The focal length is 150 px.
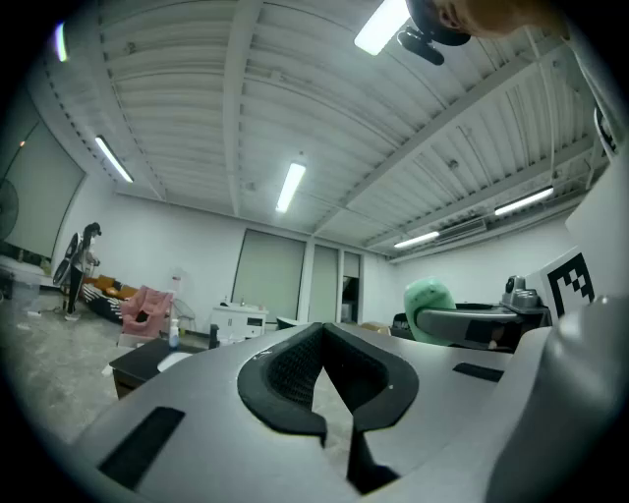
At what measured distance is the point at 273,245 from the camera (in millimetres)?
3604

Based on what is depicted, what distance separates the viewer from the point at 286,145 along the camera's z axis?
1.626 meters

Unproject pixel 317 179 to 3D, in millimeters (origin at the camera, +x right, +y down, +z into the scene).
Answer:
(-16, -1105, 2183)

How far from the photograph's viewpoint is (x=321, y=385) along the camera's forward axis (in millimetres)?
1544

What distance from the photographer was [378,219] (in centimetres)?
312.5

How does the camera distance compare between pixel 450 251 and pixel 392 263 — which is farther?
pixel 392 263

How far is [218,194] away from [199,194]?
514mm

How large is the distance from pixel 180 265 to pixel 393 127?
423.9 centimetres

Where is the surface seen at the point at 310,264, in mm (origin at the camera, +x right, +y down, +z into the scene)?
(-228, 371, 3809)

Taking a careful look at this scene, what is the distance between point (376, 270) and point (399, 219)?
2113 millimetres

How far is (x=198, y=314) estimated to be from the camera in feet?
7.843

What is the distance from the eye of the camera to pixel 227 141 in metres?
1.318

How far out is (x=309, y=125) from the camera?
134.9 centimetres

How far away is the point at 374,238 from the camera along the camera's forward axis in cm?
407.1

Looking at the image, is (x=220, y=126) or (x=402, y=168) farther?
(x=402, y=168)

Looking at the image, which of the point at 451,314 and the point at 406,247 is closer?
the point at 451,314

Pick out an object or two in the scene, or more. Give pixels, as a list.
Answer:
- soap [174, 336]

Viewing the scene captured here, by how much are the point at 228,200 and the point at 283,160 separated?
173.4cm
